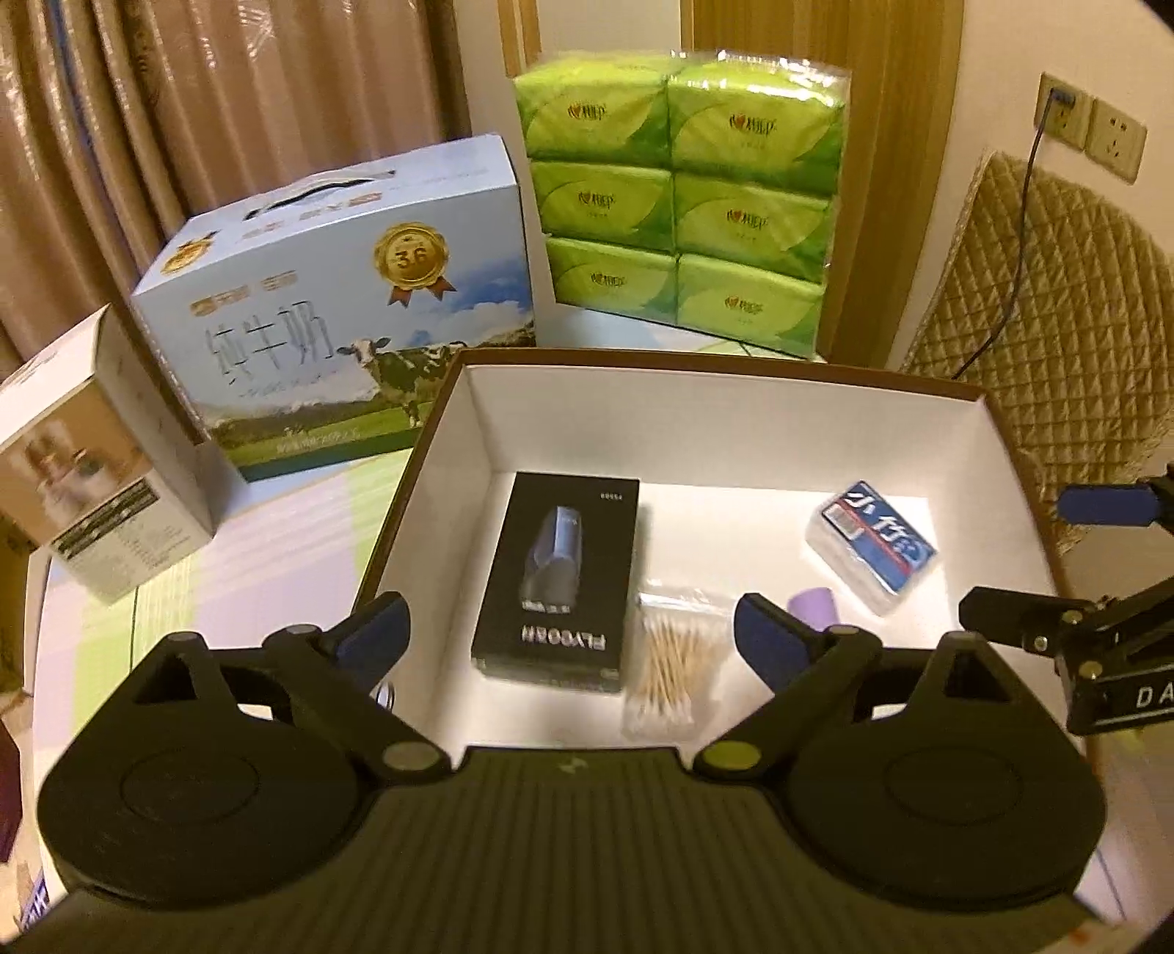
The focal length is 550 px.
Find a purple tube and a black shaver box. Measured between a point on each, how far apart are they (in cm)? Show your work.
Purple tube: at (813, 607), depth ≈ 29.0 cm
Black shaver box: at (556, 591), depth ≈ 29.2 cm
Offset across the image ≈ 14.9 cm
Depth offset = 29.2 - 29.0 = 0.2 cm
Total distance = sqrt(offset across the image^2 + depth offset^2) = sqrt(14.9^2 + 0.2^2) = 14.9 cm
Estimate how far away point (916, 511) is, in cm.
35.4
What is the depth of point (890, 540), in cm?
30.8
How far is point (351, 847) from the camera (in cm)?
4.3
